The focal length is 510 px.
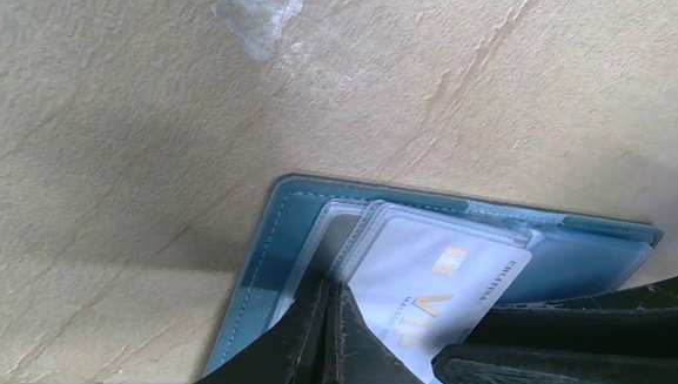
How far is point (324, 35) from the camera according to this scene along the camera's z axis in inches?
4.03

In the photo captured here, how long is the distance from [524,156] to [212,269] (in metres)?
0.094

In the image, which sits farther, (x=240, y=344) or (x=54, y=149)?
(x=240, y=344)

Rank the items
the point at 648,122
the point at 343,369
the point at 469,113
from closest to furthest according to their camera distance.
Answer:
the point at 343,369 < the point at 469,113 < the point at 648,122

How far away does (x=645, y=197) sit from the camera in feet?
0.579

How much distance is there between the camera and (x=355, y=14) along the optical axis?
10.1 centimetres

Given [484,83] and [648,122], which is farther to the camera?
[648,122]

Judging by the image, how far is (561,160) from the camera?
14.9 centimetres

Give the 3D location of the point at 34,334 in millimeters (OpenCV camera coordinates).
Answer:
(-82, 38, 136)

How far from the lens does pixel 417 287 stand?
158mm

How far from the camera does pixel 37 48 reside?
0.292 ft

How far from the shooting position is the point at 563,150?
0.483 ft

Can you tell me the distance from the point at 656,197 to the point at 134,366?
0.188 m

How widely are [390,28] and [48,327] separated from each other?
0.117 m

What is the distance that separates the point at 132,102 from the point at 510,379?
0.137 metres

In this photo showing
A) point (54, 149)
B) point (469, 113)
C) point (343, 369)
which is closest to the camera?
point (343, 369)

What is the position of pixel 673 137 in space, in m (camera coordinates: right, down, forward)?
(0.108, -0.017, 0.158)

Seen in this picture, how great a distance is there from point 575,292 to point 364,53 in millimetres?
141

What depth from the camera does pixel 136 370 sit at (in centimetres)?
16.0

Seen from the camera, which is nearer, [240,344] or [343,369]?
[343,369]

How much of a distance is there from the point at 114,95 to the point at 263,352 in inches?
2.22

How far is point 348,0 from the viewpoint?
0.324 ft

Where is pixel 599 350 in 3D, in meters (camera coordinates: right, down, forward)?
(0.089, 0.054, 0.166)
